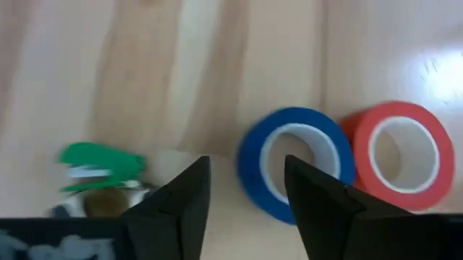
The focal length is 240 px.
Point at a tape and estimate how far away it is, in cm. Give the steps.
Location: (420, 185)
Edges: (388, 103), (415, 209)
Apparent size = √((415 - 388)² + (209 - 103)²) = 109 px
Actual size ≈ 5.9 cm
Distance = focal length · actual size / apparent size = 240 · 5.9 / 109 = 13.0 cm
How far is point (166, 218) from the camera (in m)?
0.055
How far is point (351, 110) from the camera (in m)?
0.155
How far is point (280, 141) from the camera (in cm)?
14.6
